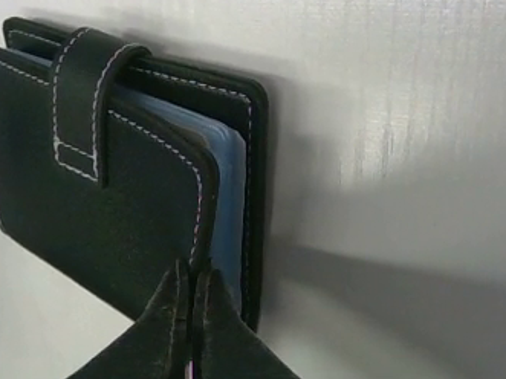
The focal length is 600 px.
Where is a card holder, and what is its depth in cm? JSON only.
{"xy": [101, 184], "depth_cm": 15.4}
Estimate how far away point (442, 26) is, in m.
0.112
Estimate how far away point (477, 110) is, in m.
0.112
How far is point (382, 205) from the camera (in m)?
0.131
